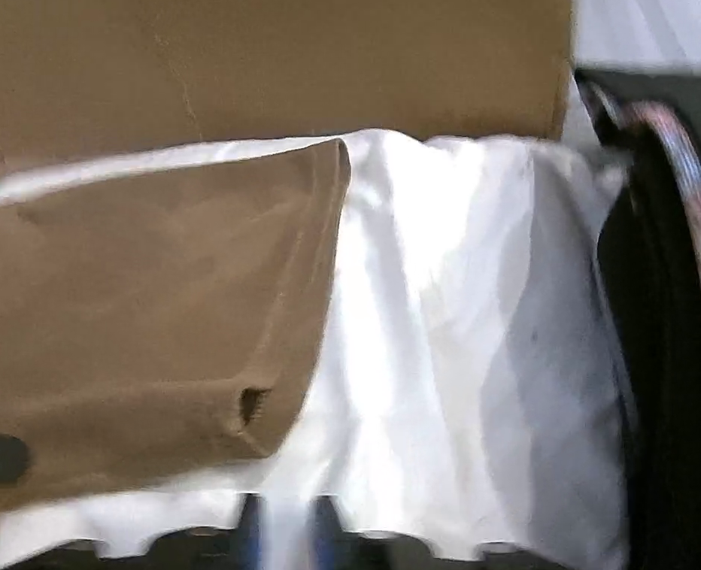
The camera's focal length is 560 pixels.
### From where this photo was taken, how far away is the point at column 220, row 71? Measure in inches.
12.1

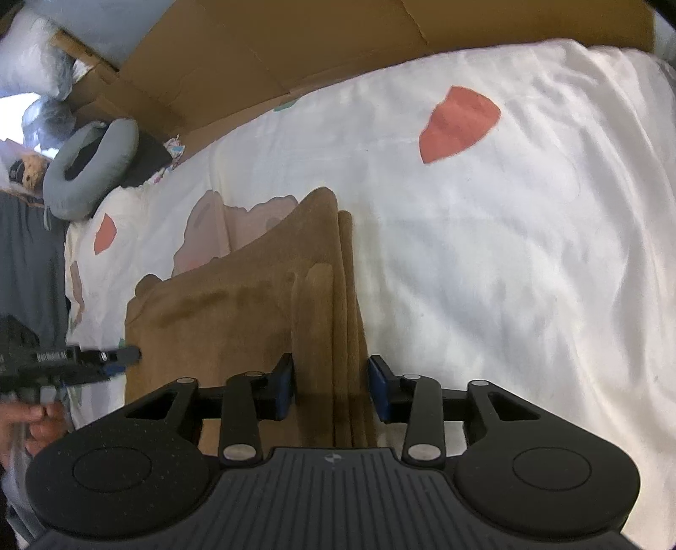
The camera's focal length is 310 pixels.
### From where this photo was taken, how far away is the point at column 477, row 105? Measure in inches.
7.0

